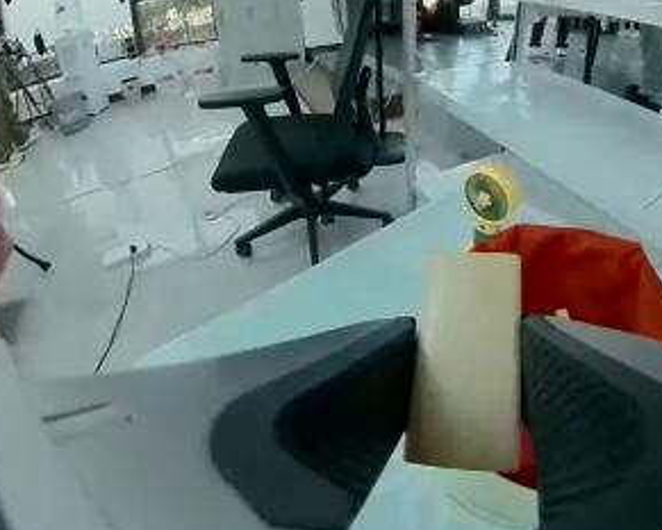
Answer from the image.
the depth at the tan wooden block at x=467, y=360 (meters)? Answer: 0.105 meters.
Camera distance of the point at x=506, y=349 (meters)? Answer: 0.100 meters.
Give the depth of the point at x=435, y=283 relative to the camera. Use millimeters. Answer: 111 millimeters.
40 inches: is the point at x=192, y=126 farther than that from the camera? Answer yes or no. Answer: Yes.
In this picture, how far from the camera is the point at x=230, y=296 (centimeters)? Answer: 139.7 centimeters.
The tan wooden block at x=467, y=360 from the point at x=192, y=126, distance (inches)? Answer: 118.2 inches.
